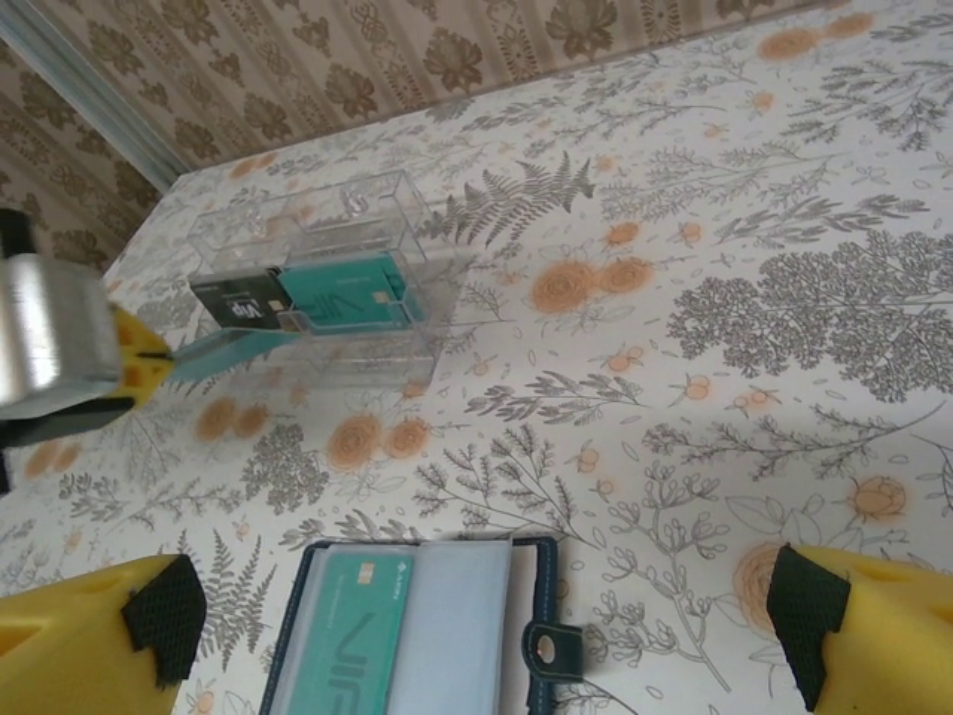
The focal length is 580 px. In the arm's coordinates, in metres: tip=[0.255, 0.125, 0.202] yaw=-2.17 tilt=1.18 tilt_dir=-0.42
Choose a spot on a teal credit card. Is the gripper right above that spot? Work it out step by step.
Teal credit card: pixel (350, 657)
Going straight down, the gripper lands: below the picture
Error right in the picture ≈ -0.150 m
Error up in the picture ≈ 0.039 m
Picture right, in the arm's axes = (cos(yaw), sin(yaw)) = (cos(-2.17), sin(-2.17)) = (-0.564, -0.826)
Picture up, in the arm's axes = (-sin(yaw), cos(yaw)) = (0.826, -0.564)
Move = error right × picture right + error up × picture up = -0.150 × (-0.564, -0.826) + 0.039 × (0.826, -0.564) = (0.117, 0.102) m
Target = tip + move = (0.255, 0.125) + (0.117, 0.102) = (0.372, 0.227) m
Distance to move = √(0.117² + 0.102²) = 0.155 m
Lined up (within 0.02 m)? 0.155 ≥ 0.02, so no
